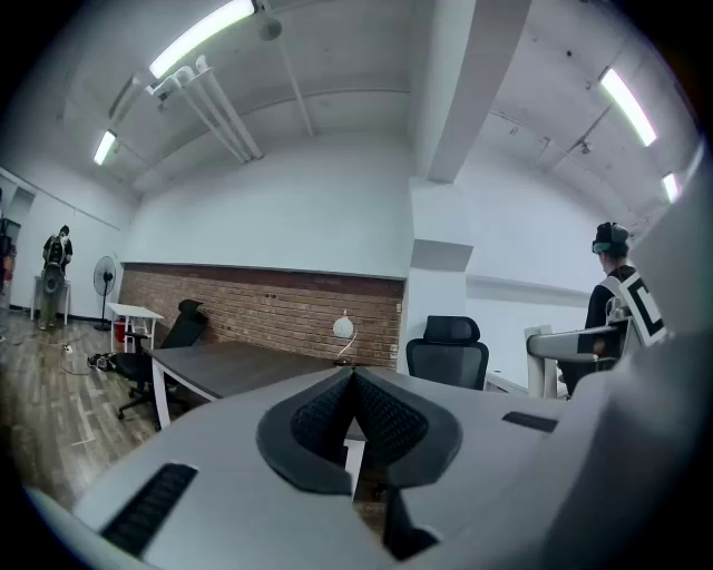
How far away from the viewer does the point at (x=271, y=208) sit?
approx. 4.5 feet
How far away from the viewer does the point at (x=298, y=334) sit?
approx. 4.3 feet
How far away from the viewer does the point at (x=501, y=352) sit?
approx. 3.4 feet
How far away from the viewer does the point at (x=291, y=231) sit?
approx. 4.3 feet
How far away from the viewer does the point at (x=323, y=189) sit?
approx. 4.4 feet
